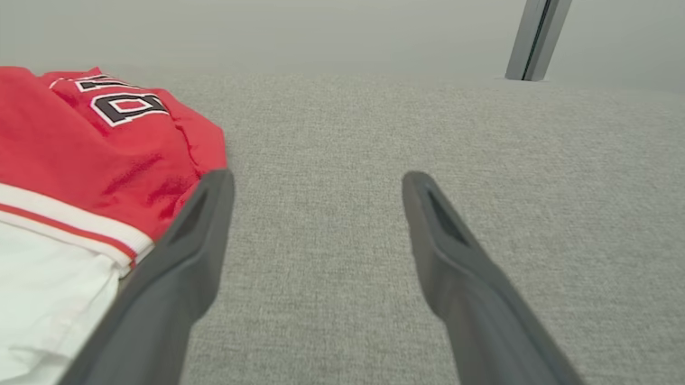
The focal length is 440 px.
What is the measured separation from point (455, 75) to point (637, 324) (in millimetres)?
576

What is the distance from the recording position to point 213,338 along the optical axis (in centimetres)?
18.5

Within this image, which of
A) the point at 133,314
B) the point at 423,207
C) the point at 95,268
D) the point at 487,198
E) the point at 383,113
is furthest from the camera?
the point at 383,113

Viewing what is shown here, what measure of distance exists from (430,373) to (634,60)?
0.723m

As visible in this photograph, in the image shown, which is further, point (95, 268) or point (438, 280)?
point (95, 268)

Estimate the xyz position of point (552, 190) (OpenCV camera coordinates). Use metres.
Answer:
(0.124, -0.001, 0.265)

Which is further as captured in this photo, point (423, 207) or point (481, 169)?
point (481, 169)

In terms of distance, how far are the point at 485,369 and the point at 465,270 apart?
0.017 meters

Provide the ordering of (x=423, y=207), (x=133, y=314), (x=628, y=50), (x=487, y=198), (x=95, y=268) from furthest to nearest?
1. (x=628, y=50)
2. (x=487, y=198)
3. (x=95, y=268)
4. (x=423, y=207)
5. (x=133, y=314)

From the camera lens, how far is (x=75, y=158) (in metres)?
0.219

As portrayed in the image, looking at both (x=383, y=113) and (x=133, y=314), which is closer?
(x=133, y=314)

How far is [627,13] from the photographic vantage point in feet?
2.115

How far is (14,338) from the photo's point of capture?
169 millimetres

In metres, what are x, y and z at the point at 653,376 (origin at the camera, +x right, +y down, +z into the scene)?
(0.125, 0.074, 0.183)

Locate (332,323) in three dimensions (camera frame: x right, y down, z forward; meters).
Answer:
(-0.004, 0.055, 0.194)

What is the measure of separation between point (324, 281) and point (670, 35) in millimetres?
740

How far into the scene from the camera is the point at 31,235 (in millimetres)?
206

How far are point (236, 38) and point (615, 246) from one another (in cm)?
62.1

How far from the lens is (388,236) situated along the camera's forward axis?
0.759ft

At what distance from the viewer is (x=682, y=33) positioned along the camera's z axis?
0.658 meters

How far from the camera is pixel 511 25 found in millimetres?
666

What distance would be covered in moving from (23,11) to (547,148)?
0.805 metres

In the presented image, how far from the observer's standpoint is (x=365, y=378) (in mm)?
177
